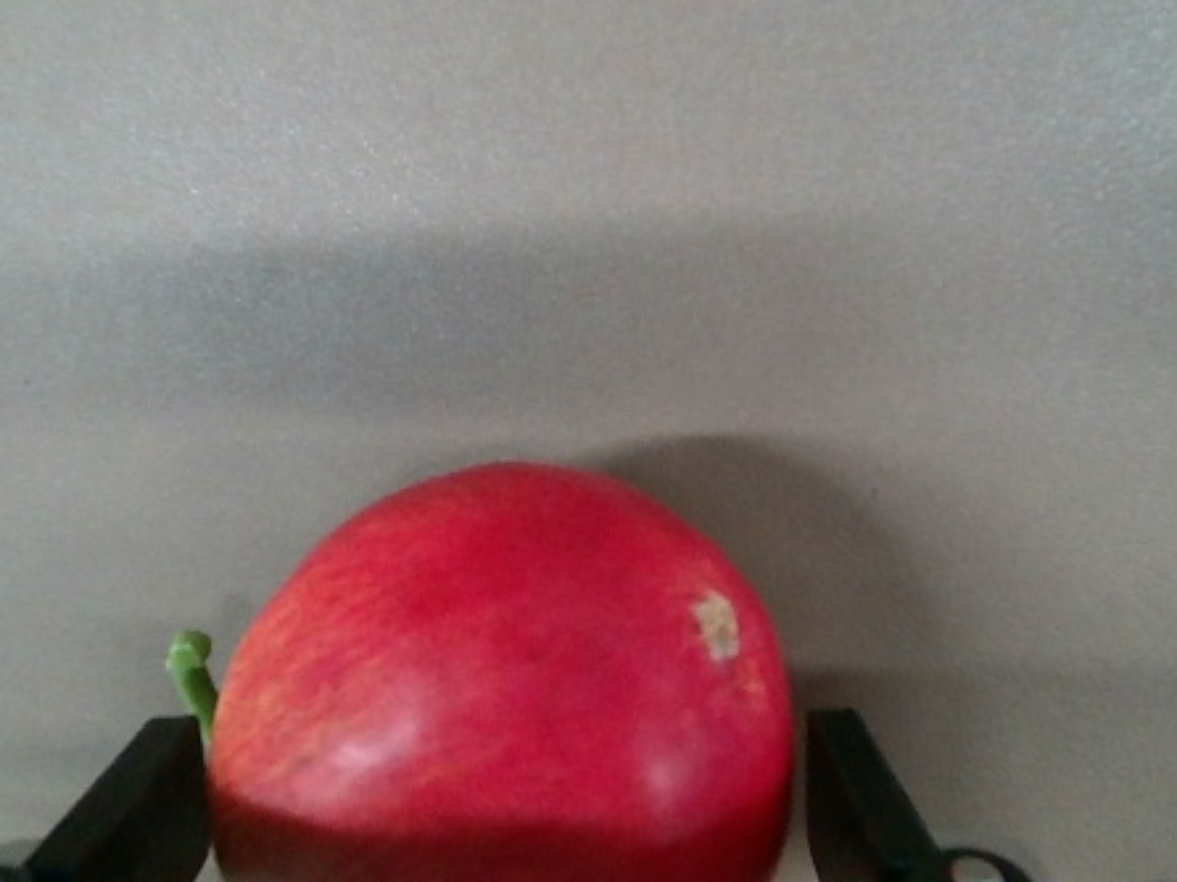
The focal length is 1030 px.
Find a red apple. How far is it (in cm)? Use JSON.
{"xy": [502, 732], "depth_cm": 11.2}
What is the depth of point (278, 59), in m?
0.173
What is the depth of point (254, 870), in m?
0.121
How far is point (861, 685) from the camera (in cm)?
16.0
